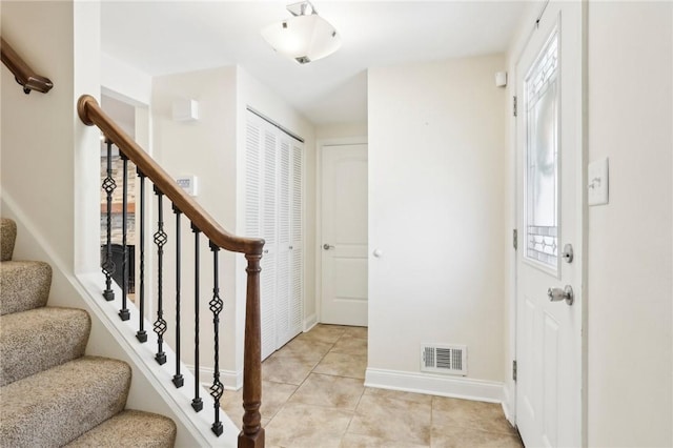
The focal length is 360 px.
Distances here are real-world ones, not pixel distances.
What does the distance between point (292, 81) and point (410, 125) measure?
111cm

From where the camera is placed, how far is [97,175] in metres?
1.60

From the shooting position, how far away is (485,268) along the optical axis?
2.46 meters

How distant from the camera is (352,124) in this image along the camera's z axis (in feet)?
13.9

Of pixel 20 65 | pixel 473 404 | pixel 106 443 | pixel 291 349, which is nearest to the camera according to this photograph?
pixel 106 443

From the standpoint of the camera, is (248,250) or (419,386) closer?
(248,250)

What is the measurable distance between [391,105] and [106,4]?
6.00 feet

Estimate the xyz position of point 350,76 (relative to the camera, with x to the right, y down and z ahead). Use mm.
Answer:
(114, -1189, 2861)

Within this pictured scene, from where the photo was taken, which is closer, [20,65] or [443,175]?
[20,65]

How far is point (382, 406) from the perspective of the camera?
234cm

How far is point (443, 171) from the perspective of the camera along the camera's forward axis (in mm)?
2529

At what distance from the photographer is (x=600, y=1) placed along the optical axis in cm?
101

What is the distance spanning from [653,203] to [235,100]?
255 cm

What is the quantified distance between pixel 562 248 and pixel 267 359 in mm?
2626

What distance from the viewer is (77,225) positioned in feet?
4.96

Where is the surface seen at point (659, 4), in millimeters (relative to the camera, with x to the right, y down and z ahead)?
(660, -448, 726)

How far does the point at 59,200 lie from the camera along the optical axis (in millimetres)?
1522

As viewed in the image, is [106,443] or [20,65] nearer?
[106,443]

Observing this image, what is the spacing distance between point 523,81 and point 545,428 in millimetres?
1747

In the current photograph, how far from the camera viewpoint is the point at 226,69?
8.84 ft

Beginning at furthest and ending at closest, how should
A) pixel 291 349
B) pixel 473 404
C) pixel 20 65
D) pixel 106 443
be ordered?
1. pixel 291 349
2. pixel 473 404
3. pixel 20 65
4. pixel 106 443

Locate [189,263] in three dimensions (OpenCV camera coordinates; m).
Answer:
(-1.12, 0.30, 2.72)

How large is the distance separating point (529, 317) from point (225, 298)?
202 cm
